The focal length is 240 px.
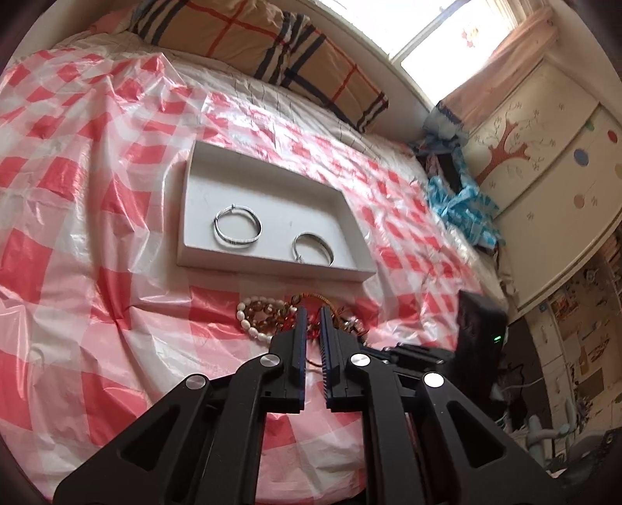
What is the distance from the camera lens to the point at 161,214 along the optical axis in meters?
0.22

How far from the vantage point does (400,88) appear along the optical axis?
104.3 centimetres

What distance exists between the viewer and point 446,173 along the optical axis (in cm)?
130.1

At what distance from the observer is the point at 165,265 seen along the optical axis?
0.19m

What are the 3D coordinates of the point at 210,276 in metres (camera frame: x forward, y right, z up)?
(0.226, -0.099, -0.024)

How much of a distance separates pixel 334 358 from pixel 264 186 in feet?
1.09

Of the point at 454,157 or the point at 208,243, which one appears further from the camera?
the point at 454,157

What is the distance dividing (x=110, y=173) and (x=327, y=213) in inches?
14.15

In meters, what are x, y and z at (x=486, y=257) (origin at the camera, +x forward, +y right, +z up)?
(1.026, 0.950, -0.025)

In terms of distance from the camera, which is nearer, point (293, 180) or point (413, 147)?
point (293, 180)

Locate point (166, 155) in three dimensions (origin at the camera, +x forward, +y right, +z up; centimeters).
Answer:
(26.9, -19.6, 13.4)

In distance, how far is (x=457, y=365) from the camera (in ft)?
0.57

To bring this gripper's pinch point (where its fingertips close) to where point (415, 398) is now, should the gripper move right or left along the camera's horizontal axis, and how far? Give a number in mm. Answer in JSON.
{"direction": "right", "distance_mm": 33}

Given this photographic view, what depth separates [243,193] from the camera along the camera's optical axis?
12.98 inches

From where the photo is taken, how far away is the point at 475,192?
101.6 centimetres

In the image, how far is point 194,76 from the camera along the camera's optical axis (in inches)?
19.25

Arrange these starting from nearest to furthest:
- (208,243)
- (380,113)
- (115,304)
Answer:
(115,304)
(208,243)
(380,113)

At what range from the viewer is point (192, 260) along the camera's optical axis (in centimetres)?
20.8

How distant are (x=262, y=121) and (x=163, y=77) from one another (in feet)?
0.95

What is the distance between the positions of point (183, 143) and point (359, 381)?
0.38m

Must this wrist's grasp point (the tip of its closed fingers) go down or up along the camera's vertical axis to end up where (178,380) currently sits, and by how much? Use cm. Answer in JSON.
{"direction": "down", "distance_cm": 5.4}

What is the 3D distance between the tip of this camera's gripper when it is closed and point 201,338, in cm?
10.9

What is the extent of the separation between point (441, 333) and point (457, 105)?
1.39 meters

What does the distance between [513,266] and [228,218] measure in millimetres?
1629

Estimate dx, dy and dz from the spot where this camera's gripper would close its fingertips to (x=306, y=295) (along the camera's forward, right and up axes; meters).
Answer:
(0.164, -0.004, -0.017)

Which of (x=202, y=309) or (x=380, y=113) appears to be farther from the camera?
(x=380, y=113)

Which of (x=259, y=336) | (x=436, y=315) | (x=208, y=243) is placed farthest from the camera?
(x=436, y=315)
